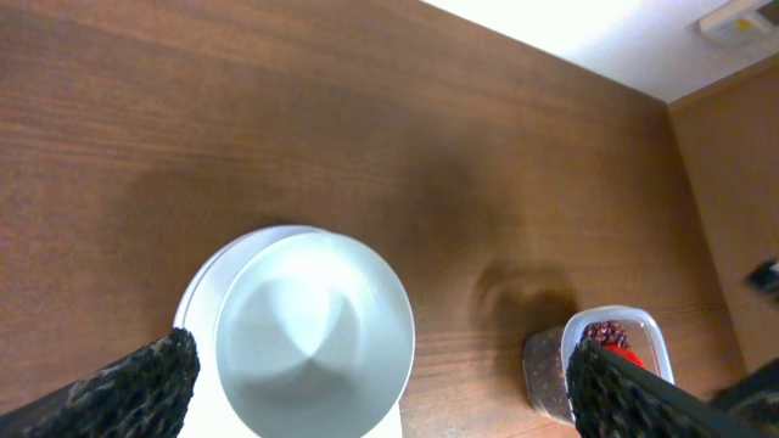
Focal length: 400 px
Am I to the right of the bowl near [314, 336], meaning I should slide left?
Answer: yep
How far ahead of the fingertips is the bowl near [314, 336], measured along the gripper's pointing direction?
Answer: around 13.2 centimeters
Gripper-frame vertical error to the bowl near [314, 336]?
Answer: 11.4 centimeters down
